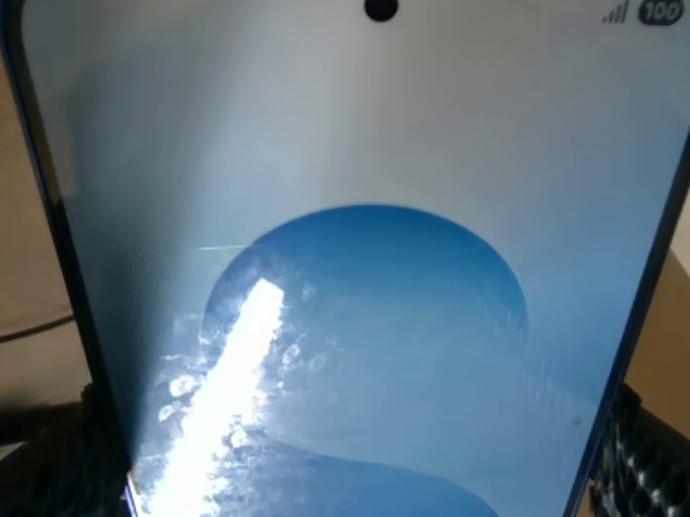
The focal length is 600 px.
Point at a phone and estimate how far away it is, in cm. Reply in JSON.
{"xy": [366, 134], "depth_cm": 6.6}
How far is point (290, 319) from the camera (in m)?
0.076
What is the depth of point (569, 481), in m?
0.092
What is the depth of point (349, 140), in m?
0.066
